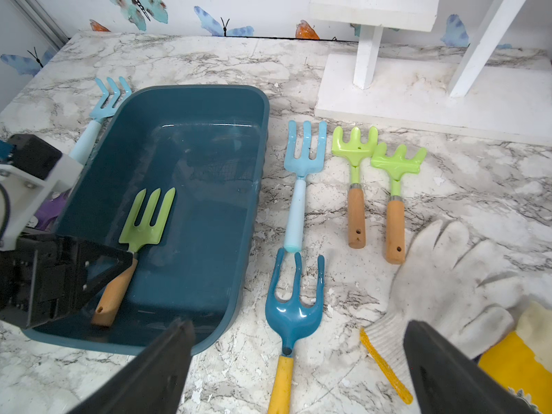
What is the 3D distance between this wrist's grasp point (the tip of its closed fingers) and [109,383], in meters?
0.06

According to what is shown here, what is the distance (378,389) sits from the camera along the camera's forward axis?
24.5 centimetres

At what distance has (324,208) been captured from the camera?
1.124ft

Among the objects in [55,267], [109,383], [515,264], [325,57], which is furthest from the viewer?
[325,57]

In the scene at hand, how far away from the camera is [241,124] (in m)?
0.42

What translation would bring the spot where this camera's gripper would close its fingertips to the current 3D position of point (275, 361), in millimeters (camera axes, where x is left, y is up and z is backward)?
(7, -117, -176)

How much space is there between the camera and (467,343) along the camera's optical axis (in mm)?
240

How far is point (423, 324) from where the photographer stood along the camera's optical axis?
0.09 metres

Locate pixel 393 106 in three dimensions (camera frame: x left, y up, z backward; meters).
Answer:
(-0.204, 0.161, -0.384)

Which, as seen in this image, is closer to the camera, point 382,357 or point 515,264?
point 382,357

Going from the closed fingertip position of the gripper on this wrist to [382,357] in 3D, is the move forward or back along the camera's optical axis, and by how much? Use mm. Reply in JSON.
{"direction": "forward", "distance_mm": 150}

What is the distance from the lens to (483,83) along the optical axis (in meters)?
0.38

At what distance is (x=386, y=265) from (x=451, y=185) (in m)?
0.16

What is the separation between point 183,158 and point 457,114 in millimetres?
465

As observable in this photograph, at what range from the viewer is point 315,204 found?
1.137ft

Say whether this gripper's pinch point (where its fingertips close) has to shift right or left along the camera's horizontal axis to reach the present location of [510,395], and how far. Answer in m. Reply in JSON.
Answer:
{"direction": "right", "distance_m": 0.054}

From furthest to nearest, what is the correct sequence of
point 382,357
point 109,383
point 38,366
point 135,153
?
point 135,153 → point 38,366 → point 382,357 → point 109,383

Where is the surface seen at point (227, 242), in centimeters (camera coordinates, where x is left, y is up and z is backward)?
(6.8, -4.6, -33.6)

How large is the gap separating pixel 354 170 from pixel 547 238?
26.1cm

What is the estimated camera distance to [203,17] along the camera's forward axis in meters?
0.55

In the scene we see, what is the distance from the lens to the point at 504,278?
0.26 m

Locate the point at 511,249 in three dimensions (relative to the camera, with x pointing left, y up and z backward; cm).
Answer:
(-30.4, -5.2, -27.8)

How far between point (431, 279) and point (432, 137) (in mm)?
223

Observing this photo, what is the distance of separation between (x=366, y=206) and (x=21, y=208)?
1.201 ft

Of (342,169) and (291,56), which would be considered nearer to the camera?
(342,169)

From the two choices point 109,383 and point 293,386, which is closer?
point 109,383

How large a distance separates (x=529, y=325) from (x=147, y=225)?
0.48 m
